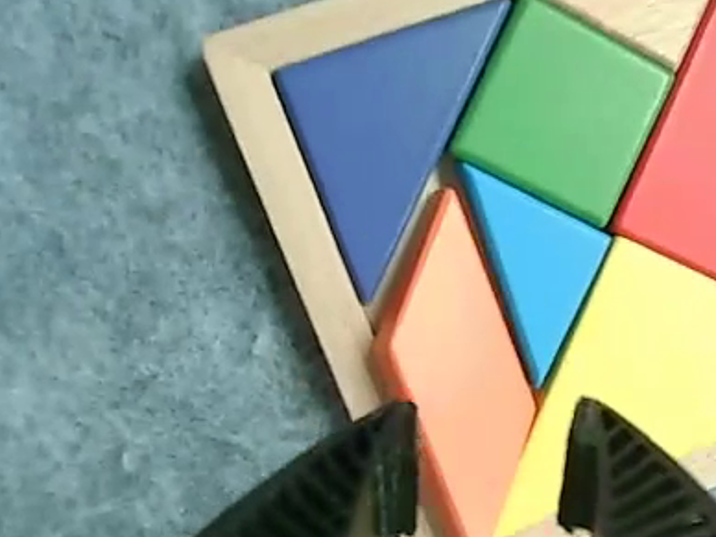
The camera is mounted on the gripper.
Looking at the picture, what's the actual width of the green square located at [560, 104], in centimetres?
Approximately 3.5 centimetres
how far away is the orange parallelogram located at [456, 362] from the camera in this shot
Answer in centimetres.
Approximately 16.6 centimetres
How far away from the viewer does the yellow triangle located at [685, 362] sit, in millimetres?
Approximately 174 millimetres
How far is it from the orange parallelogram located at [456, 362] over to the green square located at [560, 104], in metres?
Approximately 0.056 metres
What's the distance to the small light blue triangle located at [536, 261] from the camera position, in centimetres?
Approximately 16.6 centimetres
